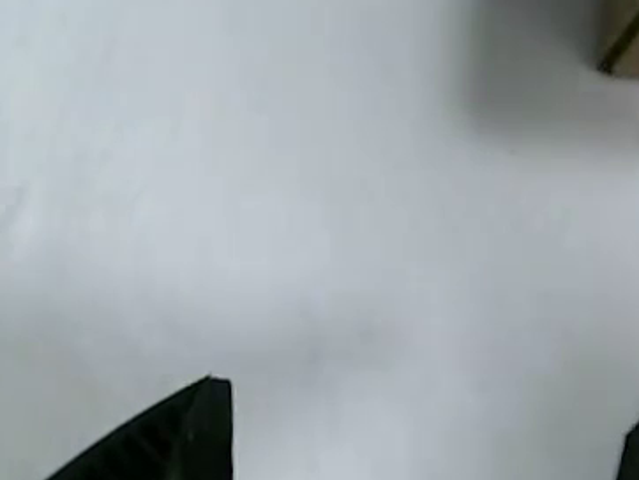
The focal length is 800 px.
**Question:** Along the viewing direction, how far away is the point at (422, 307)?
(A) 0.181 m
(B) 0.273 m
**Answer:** A

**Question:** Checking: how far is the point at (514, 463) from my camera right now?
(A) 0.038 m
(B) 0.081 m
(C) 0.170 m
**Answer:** C

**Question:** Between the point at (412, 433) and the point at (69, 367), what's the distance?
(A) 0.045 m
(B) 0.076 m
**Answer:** B

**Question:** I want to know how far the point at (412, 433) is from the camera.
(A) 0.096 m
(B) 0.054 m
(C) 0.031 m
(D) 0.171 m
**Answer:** D

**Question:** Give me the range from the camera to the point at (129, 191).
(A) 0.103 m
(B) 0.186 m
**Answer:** B

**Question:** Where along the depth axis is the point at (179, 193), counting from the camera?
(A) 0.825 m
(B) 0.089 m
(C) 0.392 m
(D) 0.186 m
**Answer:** D

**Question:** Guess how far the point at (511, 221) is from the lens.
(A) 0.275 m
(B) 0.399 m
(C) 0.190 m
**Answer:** C

